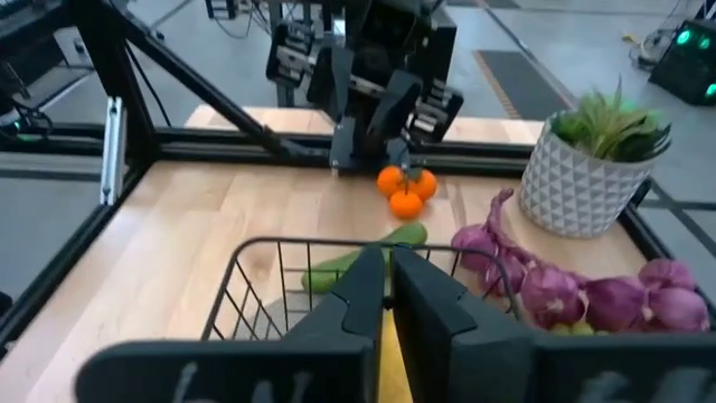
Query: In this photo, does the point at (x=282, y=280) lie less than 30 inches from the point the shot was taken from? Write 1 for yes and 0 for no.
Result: 1
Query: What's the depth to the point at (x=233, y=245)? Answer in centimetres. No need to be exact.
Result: It's roughly 46 centimetres from the lens.
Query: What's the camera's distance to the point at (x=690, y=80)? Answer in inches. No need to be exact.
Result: It's about 118 inches away.
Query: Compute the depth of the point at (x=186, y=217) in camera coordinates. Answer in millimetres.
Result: It's roughly 496 millimetres from the lens.
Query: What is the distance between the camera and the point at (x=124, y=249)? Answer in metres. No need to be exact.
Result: It's about 0.45 metres away.
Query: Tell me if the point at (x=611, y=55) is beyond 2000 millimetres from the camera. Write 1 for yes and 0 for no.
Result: 1
